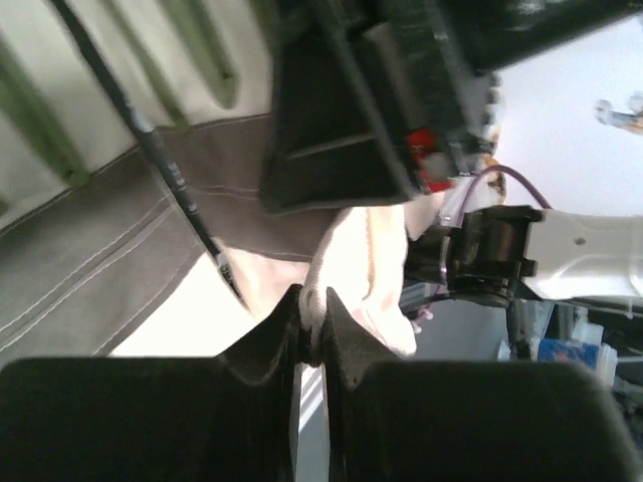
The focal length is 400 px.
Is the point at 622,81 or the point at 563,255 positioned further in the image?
the point at 622,81

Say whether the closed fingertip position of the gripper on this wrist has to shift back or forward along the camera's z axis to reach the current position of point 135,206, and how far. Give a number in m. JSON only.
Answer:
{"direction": "forward", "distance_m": 0.069}

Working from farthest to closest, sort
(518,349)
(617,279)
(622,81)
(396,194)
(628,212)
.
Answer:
1. (518,349)
2. (628,212)
3. (622,81)
4. (617,279)
5. (396,194)

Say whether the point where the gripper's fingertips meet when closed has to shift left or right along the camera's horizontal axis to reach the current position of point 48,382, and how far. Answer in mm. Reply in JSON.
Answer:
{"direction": "left", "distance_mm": 22}

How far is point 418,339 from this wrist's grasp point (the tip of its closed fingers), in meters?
0.39

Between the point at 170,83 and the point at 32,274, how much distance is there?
11.1 cm

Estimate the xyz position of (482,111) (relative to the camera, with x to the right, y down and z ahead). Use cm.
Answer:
(4.7, -3.7, 10.9)

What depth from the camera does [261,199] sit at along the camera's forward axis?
0.17 metres

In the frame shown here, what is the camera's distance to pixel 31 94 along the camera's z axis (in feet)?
0.58

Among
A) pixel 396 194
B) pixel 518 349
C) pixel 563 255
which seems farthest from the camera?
pixel 518 349

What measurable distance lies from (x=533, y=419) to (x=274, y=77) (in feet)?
0.41

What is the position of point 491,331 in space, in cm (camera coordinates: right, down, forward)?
(33.6, 16.5, 74.0)

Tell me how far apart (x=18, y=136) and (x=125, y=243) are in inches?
2.74

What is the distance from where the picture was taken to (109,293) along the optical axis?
0.693 feet

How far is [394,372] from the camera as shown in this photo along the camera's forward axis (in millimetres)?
34

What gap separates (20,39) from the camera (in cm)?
17.4

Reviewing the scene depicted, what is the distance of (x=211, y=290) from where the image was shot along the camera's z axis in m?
0.26

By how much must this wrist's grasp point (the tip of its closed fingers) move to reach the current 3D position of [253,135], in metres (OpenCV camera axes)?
(-0.026, -0.068, 0.026)

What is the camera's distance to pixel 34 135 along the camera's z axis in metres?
0.18

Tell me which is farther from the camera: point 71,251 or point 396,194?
point 71,251

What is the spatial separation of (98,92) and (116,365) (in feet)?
0.69

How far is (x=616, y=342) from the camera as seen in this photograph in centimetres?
107.5

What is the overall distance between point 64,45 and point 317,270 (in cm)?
16.7

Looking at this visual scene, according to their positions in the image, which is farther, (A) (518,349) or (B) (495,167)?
(A) (518,349)

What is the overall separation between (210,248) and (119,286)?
6.2 centimetres

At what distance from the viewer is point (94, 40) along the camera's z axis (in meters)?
0.20

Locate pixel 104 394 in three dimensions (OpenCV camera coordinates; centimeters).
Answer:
(-1.7, 1.2, 3.2)
